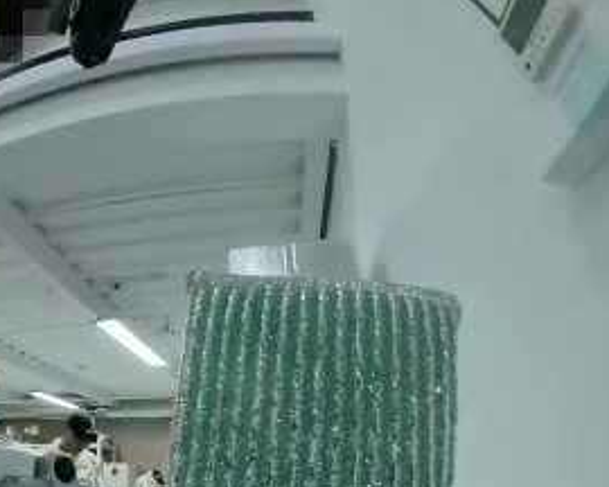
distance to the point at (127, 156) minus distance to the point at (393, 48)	0.7 m
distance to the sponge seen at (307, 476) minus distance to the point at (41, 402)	-4.2 m
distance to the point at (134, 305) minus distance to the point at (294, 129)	1.5 m
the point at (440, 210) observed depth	0.6 m
